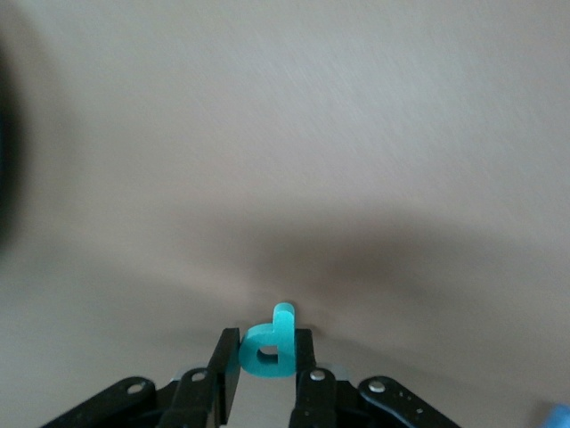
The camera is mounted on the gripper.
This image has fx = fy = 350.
Prompt: Say whether the surface at (198, 414) is located less than 0.21 m from the camera that shot this. True or false?
Response: True

Prompt: Say whether the surface at (380, 374) is located less than 0.1 m from the camera that shot this. True or false?
Response: False

Prompt: Say whether the surface at (387, 323) is located less than 0.07 m from the camera that shot this. True or false?
Response: False

